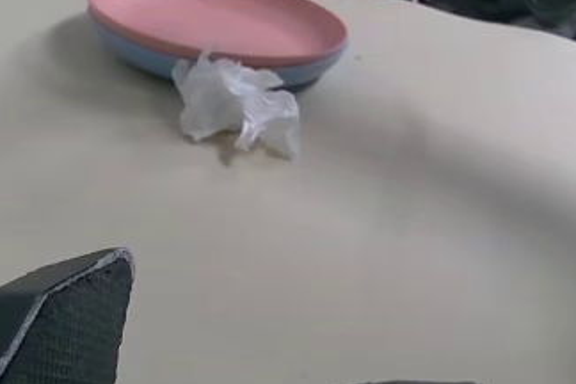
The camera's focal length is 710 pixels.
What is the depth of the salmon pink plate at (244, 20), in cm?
51.9
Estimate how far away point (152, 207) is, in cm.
34.3
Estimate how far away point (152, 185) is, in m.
0.359
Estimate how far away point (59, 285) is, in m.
0.079
